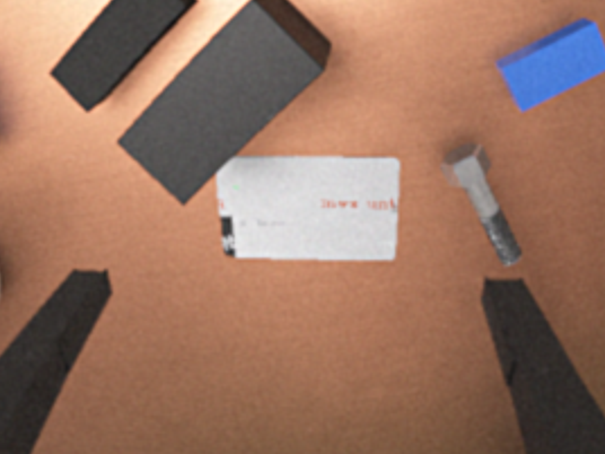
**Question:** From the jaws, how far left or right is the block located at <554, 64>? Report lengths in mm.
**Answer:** It's 98 mm to the right.

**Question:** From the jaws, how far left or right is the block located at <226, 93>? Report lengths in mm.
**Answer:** It's 32 mm to the left.

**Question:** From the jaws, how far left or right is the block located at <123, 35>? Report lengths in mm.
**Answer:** It's 83 mm to the left.

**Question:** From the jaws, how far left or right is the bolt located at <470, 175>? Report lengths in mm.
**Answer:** It's 64 mm to the right.

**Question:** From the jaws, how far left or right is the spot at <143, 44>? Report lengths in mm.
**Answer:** It's 74 mm to the left.

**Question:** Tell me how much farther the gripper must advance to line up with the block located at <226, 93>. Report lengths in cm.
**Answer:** Around 10.6 cm to go.

